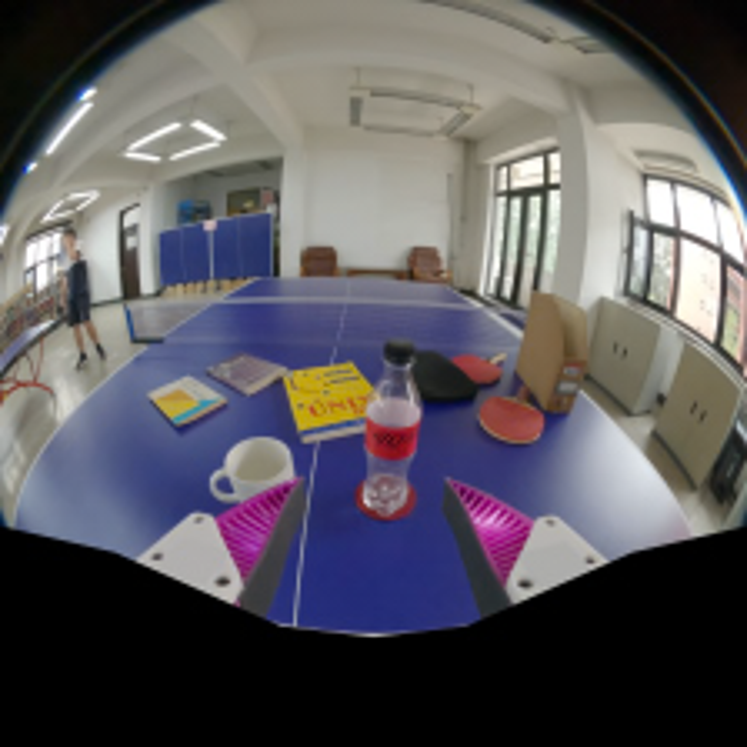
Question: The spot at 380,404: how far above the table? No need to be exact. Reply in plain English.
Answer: Its height is 18 cm.

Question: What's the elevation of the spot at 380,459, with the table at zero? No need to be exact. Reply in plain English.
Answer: Its height is 12 cm.

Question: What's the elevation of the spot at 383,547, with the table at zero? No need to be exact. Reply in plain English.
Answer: It's 0 cm up.

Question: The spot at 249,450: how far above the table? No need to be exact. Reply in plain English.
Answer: It's 7 cm up.

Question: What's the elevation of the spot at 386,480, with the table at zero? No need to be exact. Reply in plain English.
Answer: Its height is 8 cm.

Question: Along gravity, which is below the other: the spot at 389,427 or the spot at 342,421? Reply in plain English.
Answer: The spot at 342,421 is lower.

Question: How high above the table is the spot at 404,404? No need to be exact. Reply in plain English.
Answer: Its height is 19 cm.

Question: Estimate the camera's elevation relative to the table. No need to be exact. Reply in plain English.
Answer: It's 35 cm up.

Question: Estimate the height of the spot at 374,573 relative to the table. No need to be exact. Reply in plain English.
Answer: It's 0 cm up.

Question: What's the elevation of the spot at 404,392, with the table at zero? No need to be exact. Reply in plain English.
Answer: Its height is 20 cm.

